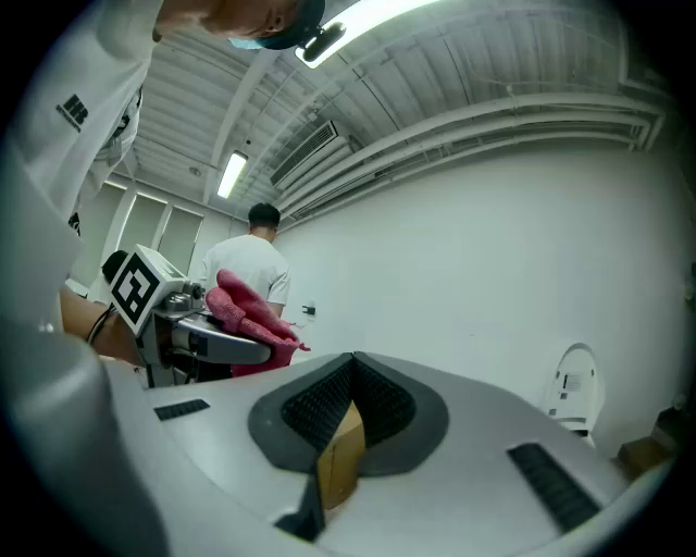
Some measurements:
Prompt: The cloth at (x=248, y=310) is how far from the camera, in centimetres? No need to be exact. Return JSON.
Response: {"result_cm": 15}

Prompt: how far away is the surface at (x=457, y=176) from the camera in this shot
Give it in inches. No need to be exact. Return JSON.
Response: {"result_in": 49}

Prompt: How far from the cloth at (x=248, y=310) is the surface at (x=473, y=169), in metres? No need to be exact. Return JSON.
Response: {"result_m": 1.89}

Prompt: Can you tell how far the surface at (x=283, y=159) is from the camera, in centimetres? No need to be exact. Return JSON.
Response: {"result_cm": 201}

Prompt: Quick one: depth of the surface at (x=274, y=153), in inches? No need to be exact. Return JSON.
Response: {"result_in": 75}

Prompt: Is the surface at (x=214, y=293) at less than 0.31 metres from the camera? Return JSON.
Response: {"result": true}

